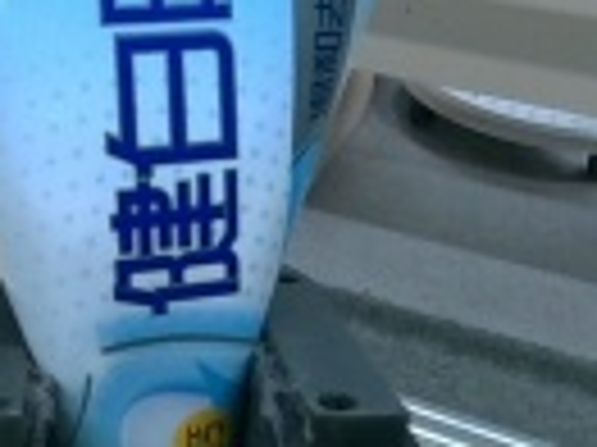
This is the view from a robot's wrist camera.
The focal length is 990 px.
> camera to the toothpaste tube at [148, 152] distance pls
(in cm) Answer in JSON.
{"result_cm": 7.8}
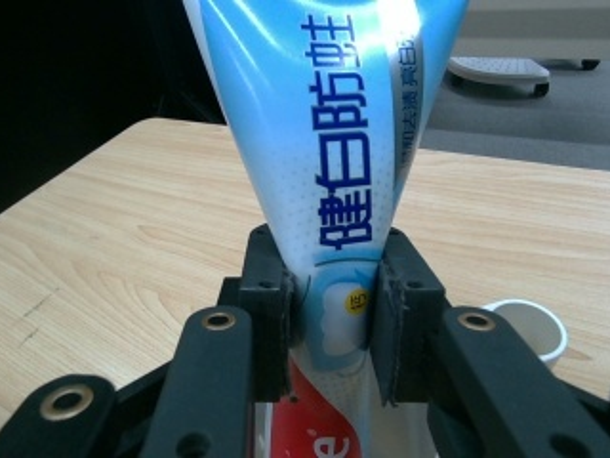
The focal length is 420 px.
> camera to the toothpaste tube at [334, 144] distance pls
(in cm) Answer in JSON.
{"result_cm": 7.6}
